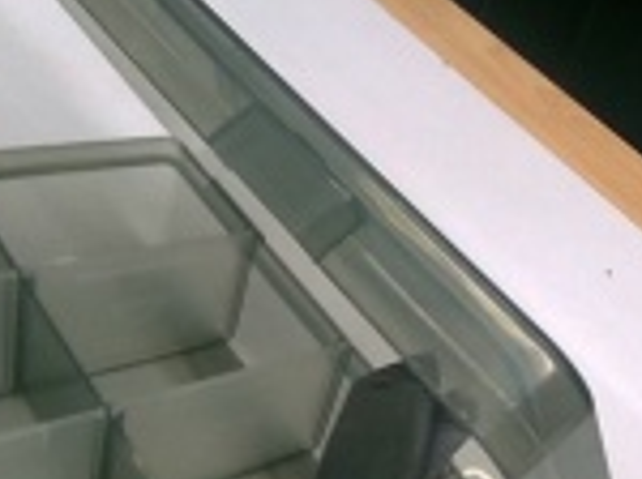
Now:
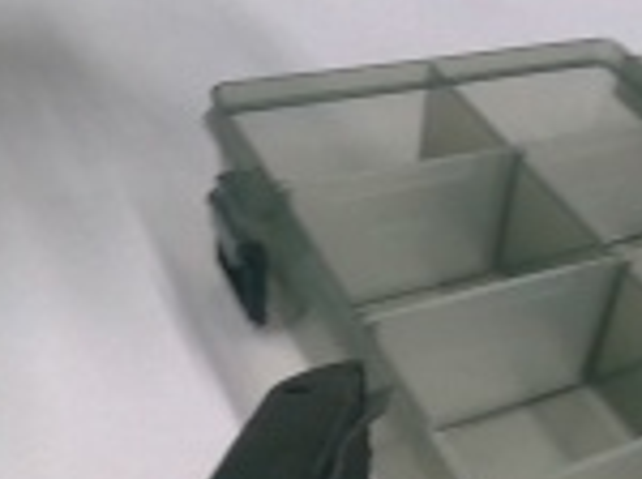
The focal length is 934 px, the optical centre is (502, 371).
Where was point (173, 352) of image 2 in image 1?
out of view
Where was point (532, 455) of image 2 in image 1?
out of view
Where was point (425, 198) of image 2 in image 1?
out of view
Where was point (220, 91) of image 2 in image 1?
out of view
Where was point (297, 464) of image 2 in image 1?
on the gripper
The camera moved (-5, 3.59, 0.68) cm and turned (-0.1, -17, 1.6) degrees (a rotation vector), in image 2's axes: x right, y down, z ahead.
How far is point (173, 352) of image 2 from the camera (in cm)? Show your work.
In image 1: out of view, so can't triangulate
Depth ~ 23.1 cm
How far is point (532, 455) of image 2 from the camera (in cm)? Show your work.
In image 1: out of view, so can't triangulate
Depth ~ 22.2 cm
